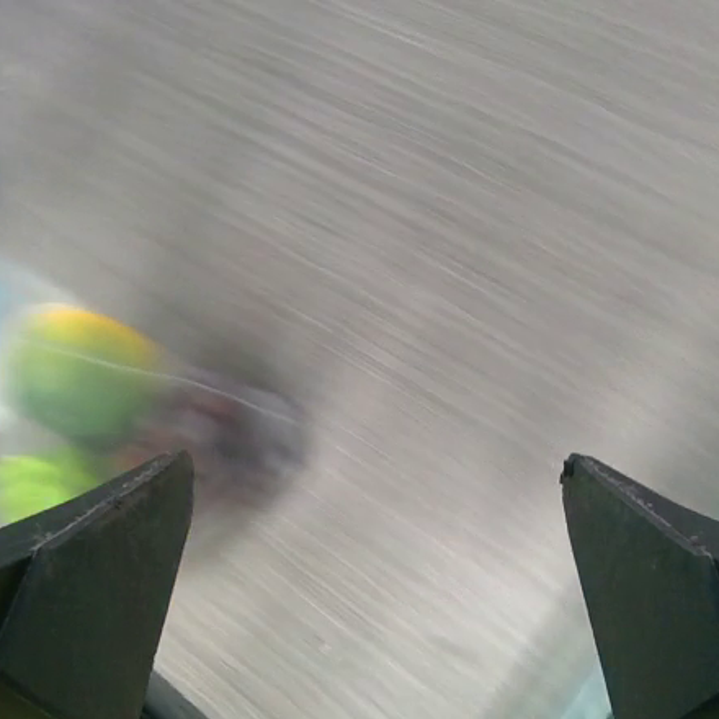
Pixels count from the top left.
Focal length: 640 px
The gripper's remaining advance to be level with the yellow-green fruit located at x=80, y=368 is 0.148m.
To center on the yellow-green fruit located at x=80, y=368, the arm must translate left.
